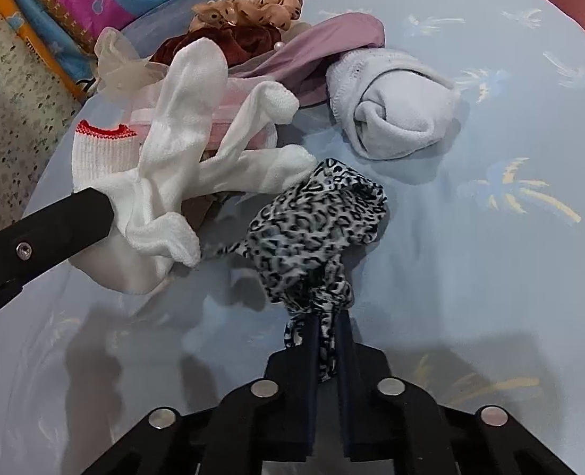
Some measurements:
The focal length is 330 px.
**Question:** Less than 5 centimeters between the lens and the leopard-print cloth near (316, 223)?
**Answer:** No.

**Question:** how far away is the rolled white sock near (390, 101) from the leopard-print cloth near (316, 223)
[centimetres] Digits only.
**Answer:** 5.6

**Question:** I want the depth gap: how far behind the spot at pixel (395, 332) is the spot at pixel (152, 335), in centimetres? Digits only.
**Answer:** 3.9

**Question:** Which object, the rolled white sock near (390, 101) or the spot at pixel (497, 362), has more distance to the camera?
**Answer:** rolled white sock near (390, 101)

**Question:** If I'm looking through this camera, how far away is the spot at pixel (488, 132), in centimetres? Digits only.
**Answer:** 14.0

**Question:** how about the spot at pixel (338, 219), is it farther than 6.3 centimeters from the camera
**Answer:** Yes.

**Question:** Determine whether the spot at pixel (76, 59) or the spot at pixel (475, 305) is closer to the camera.
**Answer:** spot at pixel (475, 305)

**Question:** What's the distance between the spot at pixel (338, 219) and the spot at pixel (497, 362), in centimetres? Digits only.
**Answer:** 8.0

